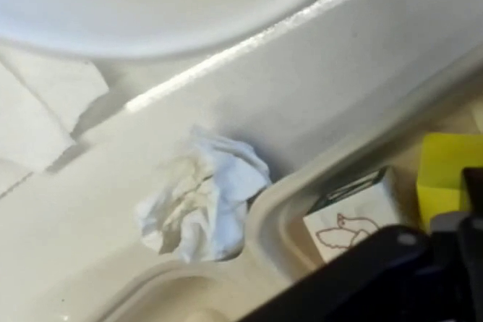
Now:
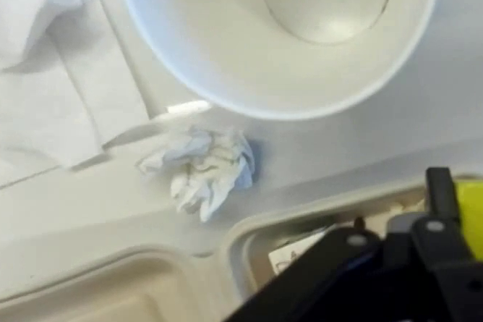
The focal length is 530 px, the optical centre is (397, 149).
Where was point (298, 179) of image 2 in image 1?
[331, 118]
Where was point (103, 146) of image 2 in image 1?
[70, 134]
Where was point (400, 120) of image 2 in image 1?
out of view
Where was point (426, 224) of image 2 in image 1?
on the gripper
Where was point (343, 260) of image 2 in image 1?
on the gripper
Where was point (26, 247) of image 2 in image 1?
[41, 270]
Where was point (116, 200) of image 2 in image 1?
[115, 197]
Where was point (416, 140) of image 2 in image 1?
out of view
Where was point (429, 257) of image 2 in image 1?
on the gripper
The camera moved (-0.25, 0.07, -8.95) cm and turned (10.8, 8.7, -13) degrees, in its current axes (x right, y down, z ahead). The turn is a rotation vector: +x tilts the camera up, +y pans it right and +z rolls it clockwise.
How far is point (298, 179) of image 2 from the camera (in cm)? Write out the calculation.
Same point in image 1: (331, 118)
Lens distortion: small
Without the rotation = (331, 118) rotated by (-10.8, -8.7, 13) degrees = (245, 194)
Parallax in x = 245 − 298 = -53 px
Pixels from centre = 245 − 397 = -152 px
Depth = (focal length × move right − pixels from centre × move ahead) / parallax = (530 × (-0.25) − (-152) × (-8.95)) / (-53) = (-132.5 − 1360.4) / (-53) = -1492.9 / (-53) = 28.2 cm
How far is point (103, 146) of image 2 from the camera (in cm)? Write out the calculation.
Same point in image 1: (70, 134)
Lens distortion: small
Without the rotation = (70, 134) rotated by (-10.8, -8.7, 13) degrees = (-51, 146)
Parallax in x = -51 − 103 = -154 px
Pixels from centre = -51 − 397 = -448 px
Depth = (focal length × move right − pixels from centre × move ahead) / parallax = (530 × (-0.25) − (-448) × (-8.95)) / (-154) = (-132.5 − 4009.6) / (-154) = -4142.1 / (-154) = 26.9 cm
